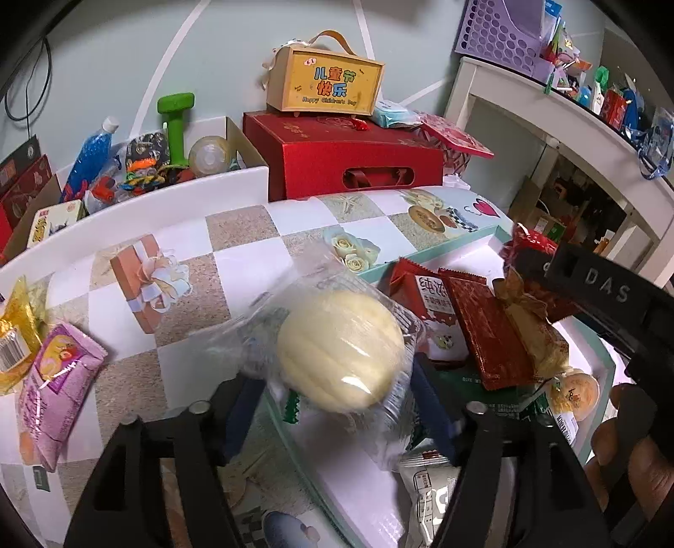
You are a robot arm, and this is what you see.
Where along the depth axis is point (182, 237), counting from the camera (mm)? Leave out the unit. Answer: 198
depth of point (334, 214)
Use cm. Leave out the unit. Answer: 25.7
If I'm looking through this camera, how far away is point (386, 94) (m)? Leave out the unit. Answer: 0.521
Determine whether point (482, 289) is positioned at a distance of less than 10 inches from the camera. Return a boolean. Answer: True
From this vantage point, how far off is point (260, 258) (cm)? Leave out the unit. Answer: 20.4
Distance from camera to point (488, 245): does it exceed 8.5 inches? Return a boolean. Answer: True
